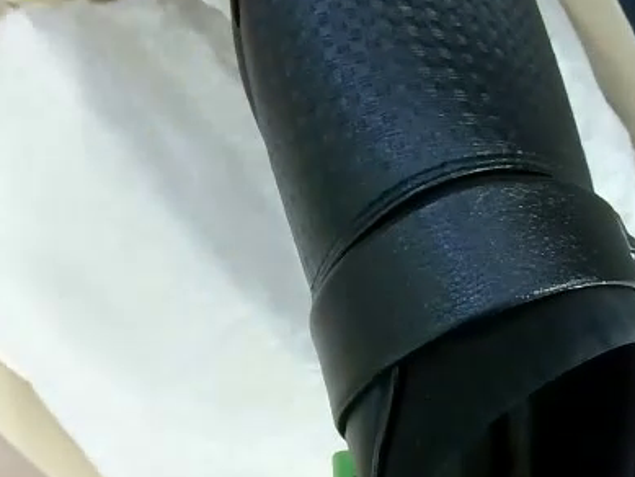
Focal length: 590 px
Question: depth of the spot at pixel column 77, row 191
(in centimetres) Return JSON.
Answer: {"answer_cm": 24.4}

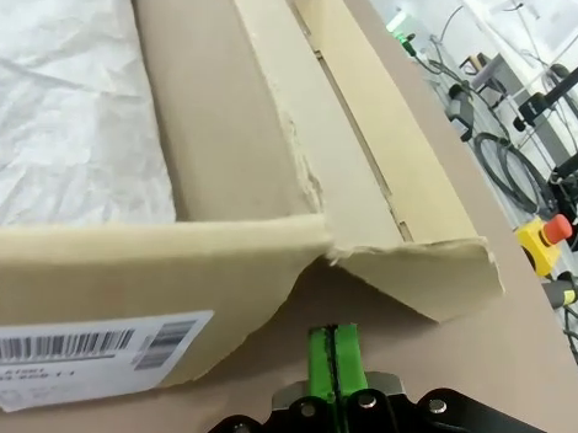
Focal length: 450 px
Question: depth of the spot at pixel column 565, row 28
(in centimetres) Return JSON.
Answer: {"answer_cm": 80.8}

